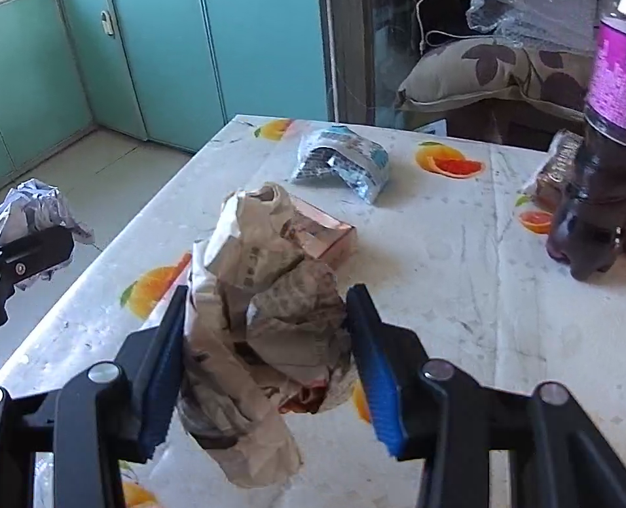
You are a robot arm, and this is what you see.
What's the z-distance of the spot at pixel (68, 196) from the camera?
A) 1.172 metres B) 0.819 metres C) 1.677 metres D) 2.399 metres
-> A) 1.172 metres
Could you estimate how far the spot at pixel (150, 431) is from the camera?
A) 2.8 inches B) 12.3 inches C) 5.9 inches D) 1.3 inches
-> A) 2.8 inches
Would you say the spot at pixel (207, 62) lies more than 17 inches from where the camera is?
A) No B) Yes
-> B) Yes
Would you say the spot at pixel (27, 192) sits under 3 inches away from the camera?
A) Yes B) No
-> B) No
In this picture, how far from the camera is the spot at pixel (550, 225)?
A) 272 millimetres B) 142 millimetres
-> A) 272 millimetres
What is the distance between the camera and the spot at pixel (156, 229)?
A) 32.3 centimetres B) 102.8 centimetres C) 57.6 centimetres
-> A) 32.3 centimetres
